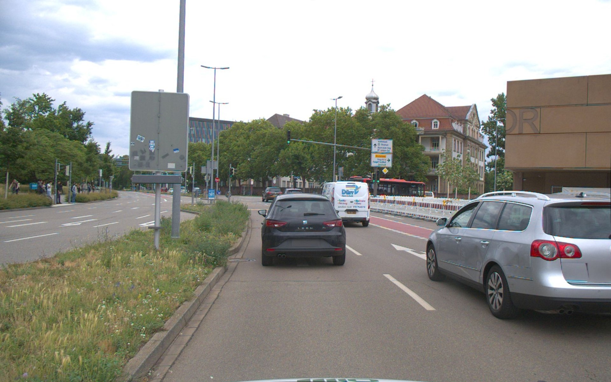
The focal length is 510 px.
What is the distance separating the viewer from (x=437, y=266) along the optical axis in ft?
29.0

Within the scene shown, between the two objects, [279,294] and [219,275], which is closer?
[279,294]

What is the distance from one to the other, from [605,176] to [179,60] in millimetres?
26421

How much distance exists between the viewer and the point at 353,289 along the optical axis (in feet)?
25.9

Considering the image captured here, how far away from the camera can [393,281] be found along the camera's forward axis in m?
8.62

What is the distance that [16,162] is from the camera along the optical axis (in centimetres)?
3307

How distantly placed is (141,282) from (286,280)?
257cm

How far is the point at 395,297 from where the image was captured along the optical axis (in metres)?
7.23

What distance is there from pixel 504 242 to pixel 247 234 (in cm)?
1327

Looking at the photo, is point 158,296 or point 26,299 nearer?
point 26,299

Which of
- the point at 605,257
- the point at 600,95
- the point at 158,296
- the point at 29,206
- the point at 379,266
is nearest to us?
the point at 605,257

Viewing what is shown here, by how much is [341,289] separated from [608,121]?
962 inches

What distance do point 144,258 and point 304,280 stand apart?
2759mm

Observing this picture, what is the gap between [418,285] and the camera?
824 cm

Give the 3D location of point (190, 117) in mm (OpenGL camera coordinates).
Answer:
(-2546, 1419, -10883)

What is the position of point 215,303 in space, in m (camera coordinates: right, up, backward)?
(-1.25, -1.44, -6.73)

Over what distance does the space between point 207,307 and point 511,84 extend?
1046 inches

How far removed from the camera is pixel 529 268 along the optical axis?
5587 millimetres

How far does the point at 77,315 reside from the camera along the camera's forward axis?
15.3 ft

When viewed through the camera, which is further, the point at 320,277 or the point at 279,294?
the point at 320,277

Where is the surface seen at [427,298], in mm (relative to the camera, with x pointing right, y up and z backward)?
(1641, -1477, -7230)

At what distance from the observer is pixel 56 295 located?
18.0 ft

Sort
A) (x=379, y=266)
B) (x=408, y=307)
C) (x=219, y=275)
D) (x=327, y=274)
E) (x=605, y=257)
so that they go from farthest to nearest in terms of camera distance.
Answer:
1. (x=379, y=266)
2. (x=327, y=274)
3. (x=219, y=275)
4. (x=408, y=307)
5. (x=605, y=257)
